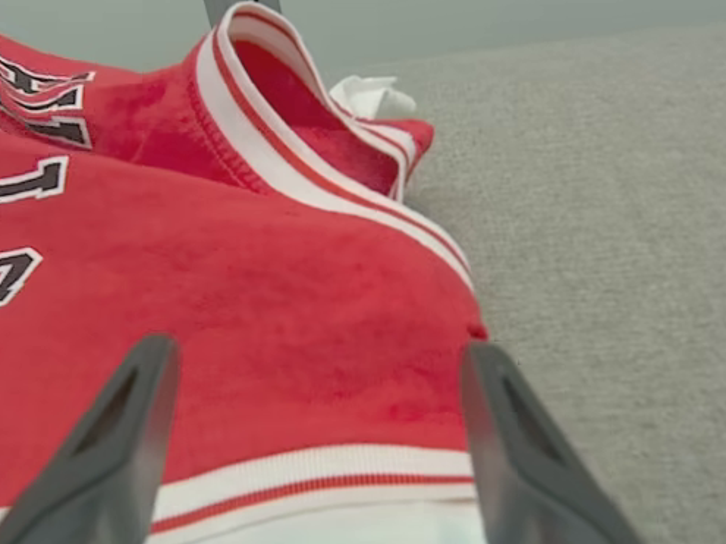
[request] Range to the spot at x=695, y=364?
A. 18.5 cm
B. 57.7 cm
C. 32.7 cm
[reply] A. 18.5 cm
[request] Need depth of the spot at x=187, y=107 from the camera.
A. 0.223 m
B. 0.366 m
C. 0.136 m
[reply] A. 0.223 m
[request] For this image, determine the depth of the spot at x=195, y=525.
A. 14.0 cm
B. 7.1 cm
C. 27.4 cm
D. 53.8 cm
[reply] A. 14.0 cm
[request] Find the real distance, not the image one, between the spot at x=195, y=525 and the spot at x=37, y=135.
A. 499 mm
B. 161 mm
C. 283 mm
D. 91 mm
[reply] B. 161 mm
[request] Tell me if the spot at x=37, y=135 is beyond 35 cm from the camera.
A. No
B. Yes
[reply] A. No
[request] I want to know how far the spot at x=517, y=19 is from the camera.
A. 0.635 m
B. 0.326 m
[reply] A. 0.635 m
